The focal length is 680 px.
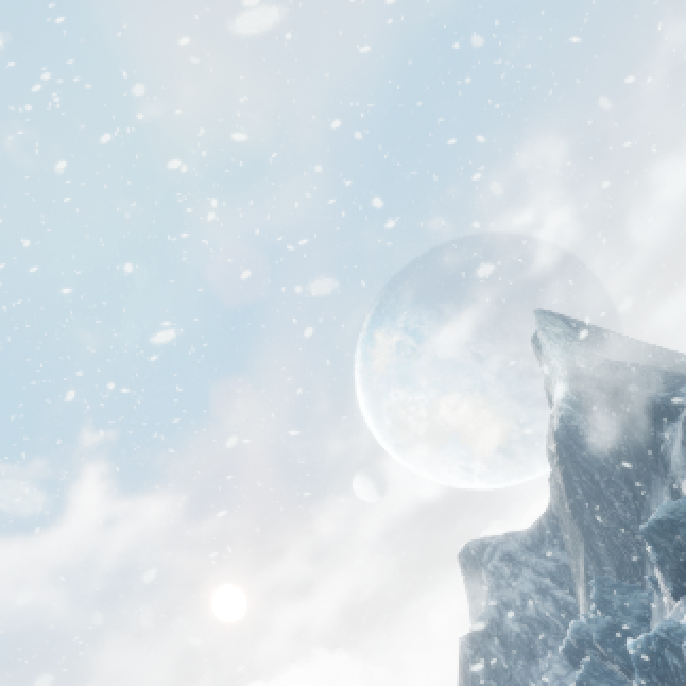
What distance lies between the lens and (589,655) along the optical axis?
172 ft

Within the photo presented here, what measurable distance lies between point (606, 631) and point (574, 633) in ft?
8.51

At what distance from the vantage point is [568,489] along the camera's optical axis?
2524 inches

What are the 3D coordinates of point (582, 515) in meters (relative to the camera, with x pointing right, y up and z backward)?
(19.41, -14.80, -61.69)

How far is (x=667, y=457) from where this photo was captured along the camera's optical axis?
53.5m

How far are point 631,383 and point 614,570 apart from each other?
49.6 feet

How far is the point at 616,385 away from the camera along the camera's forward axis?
62700 millimetres

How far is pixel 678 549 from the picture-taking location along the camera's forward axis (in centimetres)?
4282

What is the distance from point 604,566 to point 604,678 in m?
10.9

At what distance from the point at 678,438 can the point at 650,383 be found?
26.7 feet

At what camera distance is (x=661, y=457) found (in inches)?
2182

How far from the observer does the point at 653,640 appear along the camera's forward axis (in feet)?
123

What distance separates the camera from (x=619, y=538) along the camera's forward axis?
5791 centimetres

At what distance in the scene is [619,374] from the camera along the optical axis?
62907 millimetres

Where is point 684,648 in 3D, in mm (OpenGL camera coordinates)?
(15686, -14685, -35386)

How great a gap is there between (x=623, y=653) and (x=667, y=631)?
14394 mm

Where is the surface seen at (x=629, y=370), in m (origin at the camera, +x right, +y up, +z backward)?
(23.29, -2.55, -62.39)
